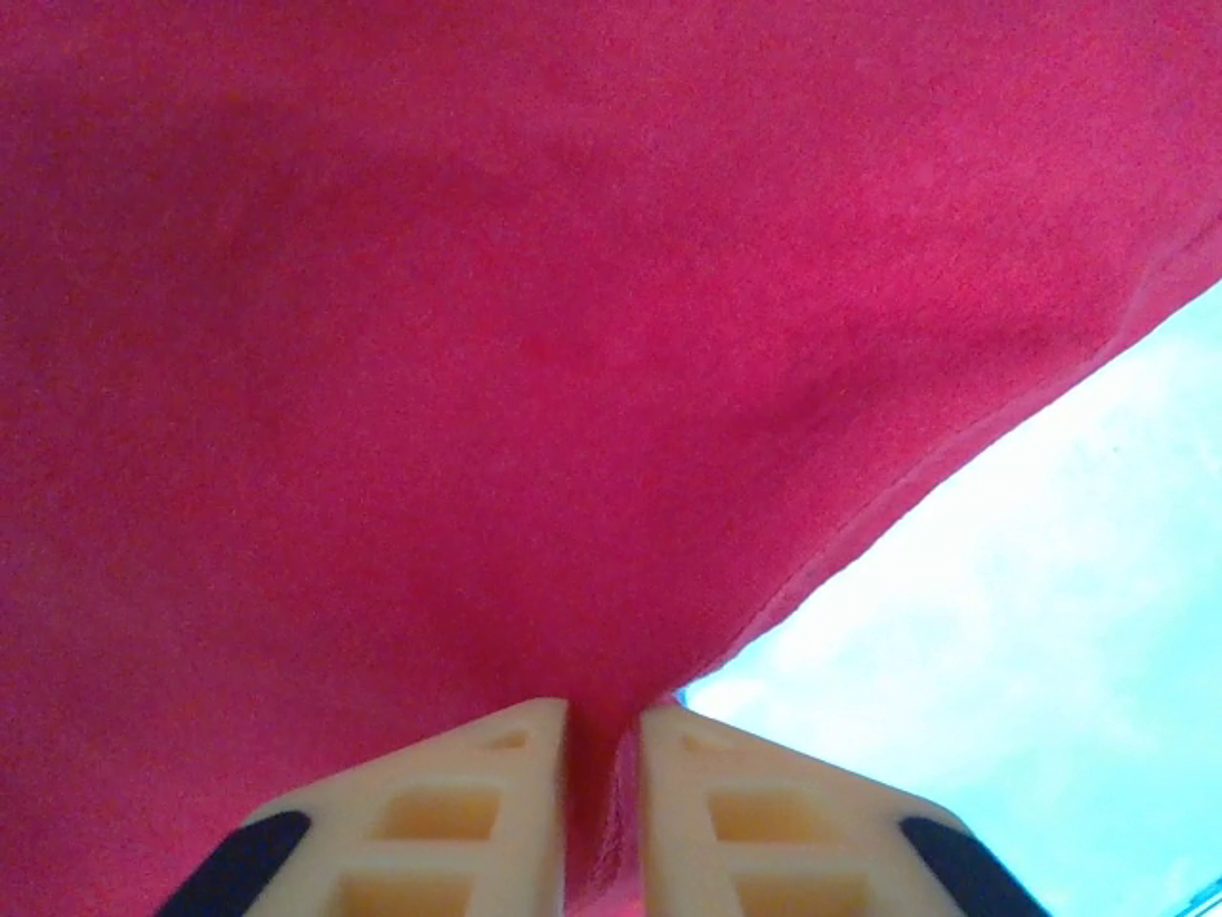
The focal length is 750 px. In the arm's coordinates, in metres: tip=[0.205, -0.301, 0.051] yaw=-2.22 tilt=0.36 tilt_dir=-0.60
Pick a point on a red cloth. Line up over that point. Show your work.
Red cloth: pixel (468, 358)
Where the gripper would land: (604, 739)
Offset right in the picture ≈ -0.022 m
Offset up in the picture ≈ 0.049 m
Picture right, in the arm's axes = (cos(yaw), sin(yaw)) = (cos(-2.22), sin(-2.22)) = (-0.605, -0.797)
Picture up, in the arm's axes = (-sin(yaw), cos(yaw)) = (0.797, -0.605)
Move = offset right × picture right + offset up × picture up = -0.022 × (-0.605, -0.797) + 0.049 × (0.797, -0.605) = (0.052, -0.012) m
Goal = tip + move = (0.205, -0.301) + (0.052, -0.012) = (0.257, -0.313) m
Distance to move = √(0.052² + (-0.012)²) = 0.053 m
Lined up before the move (within 0.02 m)? 0.053 ≥ 0.02, so no
